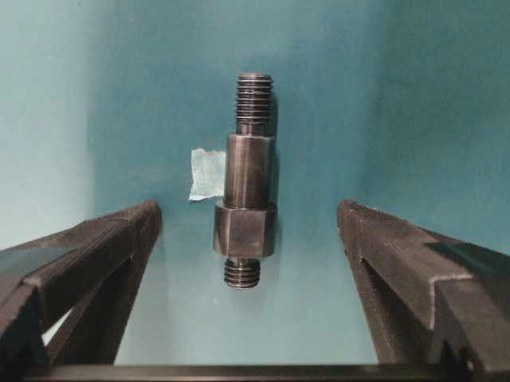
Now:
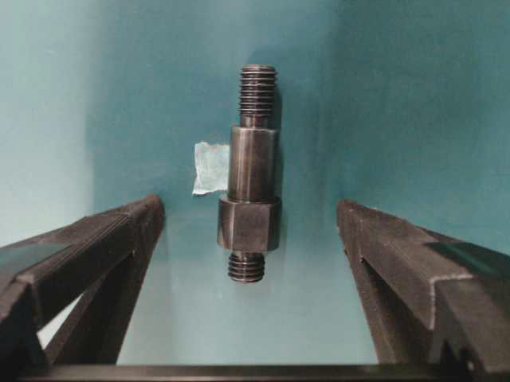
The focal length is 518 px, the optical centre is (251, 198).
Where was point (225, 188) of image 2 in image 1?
[222, 194]
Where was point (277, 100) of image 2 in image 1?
[273, 108]
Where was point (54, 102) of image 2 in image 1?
[53, 108]
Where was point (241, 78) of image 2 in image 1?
[238, 86]
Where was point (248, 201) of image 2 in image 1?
[244, 208]
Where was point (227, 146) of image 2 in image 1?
[223, 153]
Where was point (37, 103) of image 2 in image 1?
[36, 109]
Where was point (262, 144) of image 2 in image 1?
[258, 151]
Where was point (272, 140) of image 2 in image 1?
[267, 147]
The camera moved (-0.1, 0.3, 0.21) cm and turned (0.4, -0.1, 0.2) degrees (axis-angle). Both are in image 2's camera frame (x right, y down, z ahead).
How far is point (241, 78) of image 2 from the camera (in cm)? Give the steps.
In image 1: (238, 86)
Lens distortion: small
Corrected for the turn = (238, 86) rotated by (-0.4, 0.1, -0.2) degrees = (239, 90)
Parallax in y = 90 - 78 = 12 px
Pixels from centre = 90 - 198 = -108 px
Depth = (focal length · move down - pixels from centre · move ahead) / parallax = (518 · 0.3 - (-108) · 0.21) / 12 = (155.4 - (-22.68)) / 12 = 178.08 / 12 = 14.8 cm
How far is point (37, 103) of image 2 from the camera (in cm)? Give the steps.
In image 1: (36, 109)
Lens distortion: small
Corrected for the turn = (36, 109) rotated by (-0.4, 0.1, -0.2) degrees = (37, 114)
Parallax in y = 114 - 103 = 11 px
Pixels from centre = 114 - 198 = -84 px
Depth = (focal length · move down - pixels from centre · move ahead) / parallax = (518 · 0.3 - (-84) · 0.21) / 11 = (155.4 - (-17.64)) / 11 = 173.04 / 11 = 15.7 cm
